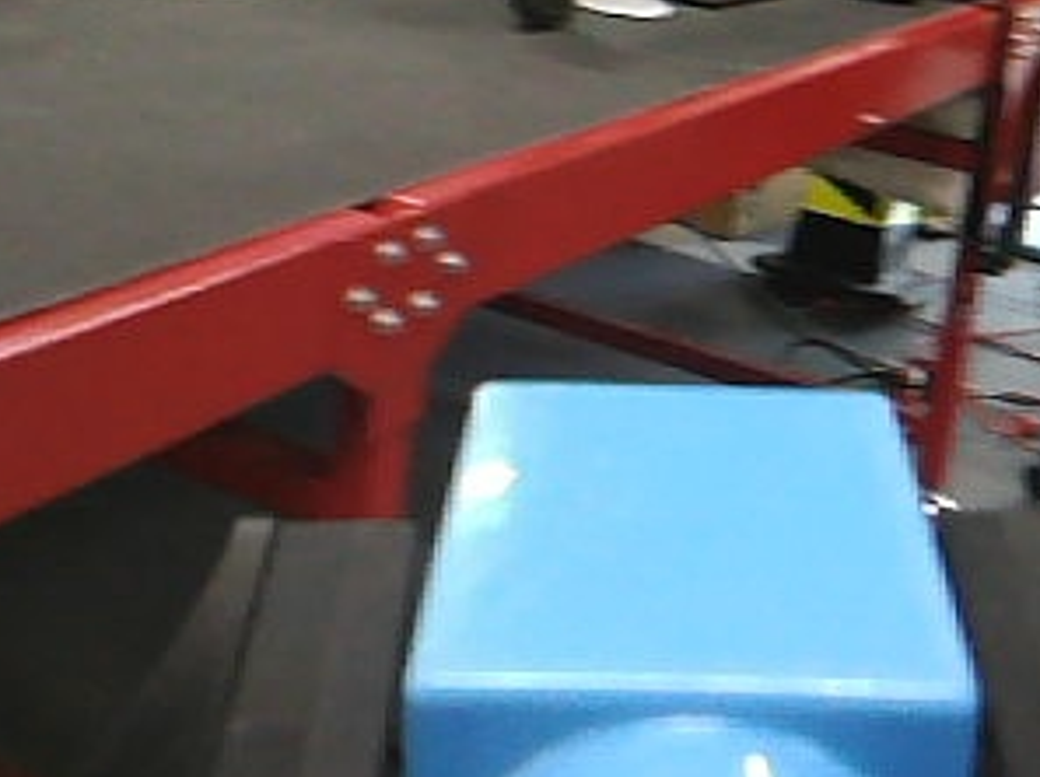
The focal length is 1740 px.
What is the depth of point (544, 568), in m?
0.100
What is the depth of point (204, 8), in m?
1.687
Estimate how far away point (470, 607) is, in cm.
9.8
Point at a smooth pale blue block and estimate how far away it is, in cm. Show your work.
Location: (653, 547)
Edge pixels: (417, 633), (963, 645)
Size in pixels = √((963 − 417)² + (645 − 633)²) = 546 px
Real size ≈ 3.0 cm
Depth = focal length × real size / size in pixels = 1740 × 3.0 / 546 = 9.6 cm
